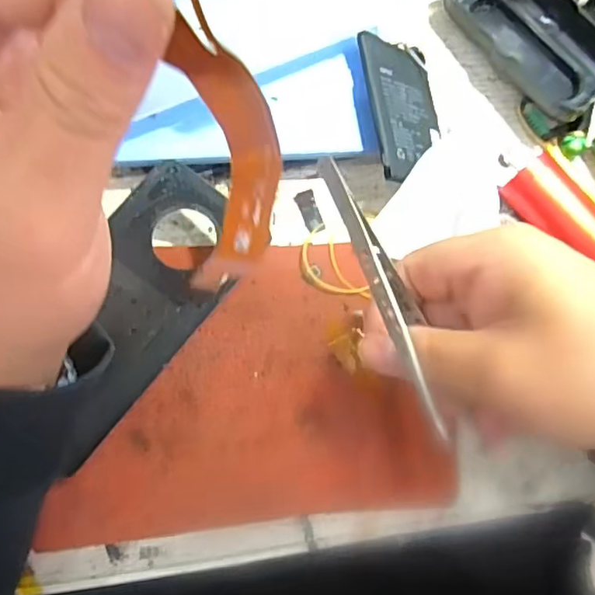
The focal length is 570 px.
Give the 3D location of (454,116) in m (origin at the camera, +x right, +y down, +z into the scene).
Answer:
(0.095, -0.110, 0.363)

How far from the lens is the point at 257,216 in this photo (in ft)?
0.557

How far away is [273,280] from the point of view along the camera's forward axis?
0.323m

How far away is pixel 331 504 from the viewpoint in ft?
0.912

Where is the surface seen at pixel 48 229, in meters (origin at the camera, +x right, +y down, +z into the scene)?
(-0.057, -0.015, 0.130)

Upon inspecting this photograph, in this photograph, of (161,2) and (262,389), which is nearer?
(161,2)

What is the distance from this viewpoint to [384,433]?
286 mm

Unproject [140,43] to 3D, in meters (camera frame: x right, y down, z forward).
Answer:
(-0.033, -0.052, 0.120)

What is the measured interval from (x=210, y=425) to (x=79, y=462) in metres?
0.065

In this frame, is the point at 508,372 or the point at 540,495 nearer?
the point at 508,372

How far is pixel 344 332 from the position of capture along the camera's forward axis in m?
0.291

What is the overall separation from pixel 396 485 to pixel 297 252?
13.7cm

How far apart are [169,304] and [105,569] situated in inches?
5.70

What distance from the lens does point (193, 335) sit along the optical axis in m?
0.285

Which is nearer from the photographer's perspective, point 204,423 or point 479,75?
point 204,423

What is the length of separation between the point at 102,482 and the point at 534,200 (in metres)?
0.273

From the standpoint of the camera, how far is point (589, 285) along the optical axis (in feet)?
0.713

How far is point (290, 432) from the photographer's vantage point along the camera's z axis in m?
0.282

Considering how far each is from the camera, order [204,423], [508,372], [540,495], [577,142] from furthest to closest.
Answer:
[577,142]
[540,495]
[204,423]
[508,372]

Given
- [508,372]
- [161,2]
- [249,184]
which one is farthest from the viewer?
[508,372]

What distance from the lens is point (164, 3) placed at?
118mm

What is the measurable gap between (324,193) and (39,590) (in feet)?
0.869

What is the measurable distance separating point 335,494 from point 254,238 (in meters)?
0.160
